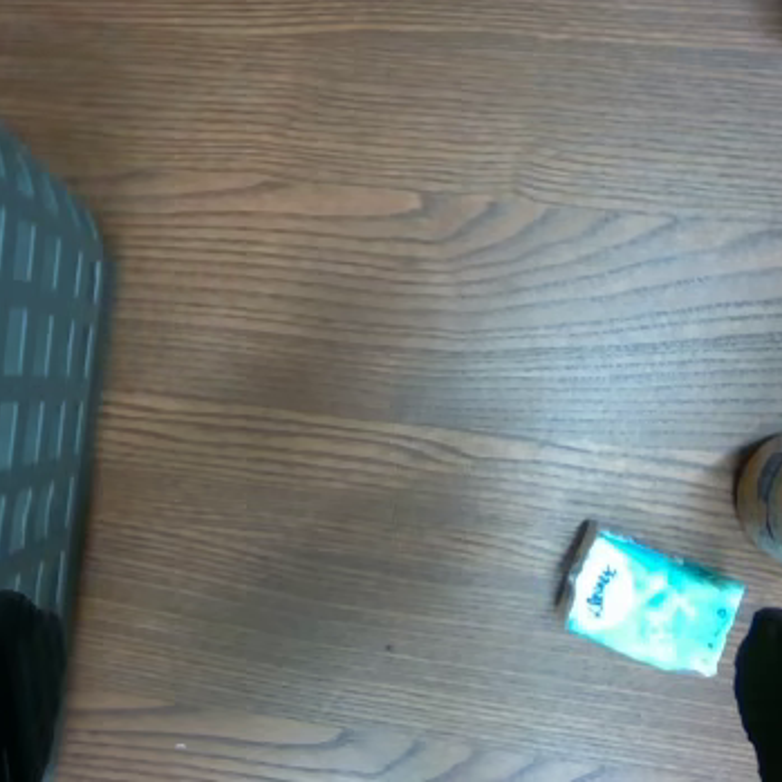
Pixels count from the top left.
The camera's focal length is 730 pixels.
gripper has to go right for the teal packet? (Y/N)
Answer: Y
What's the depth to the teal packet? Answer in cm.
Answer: 34.3
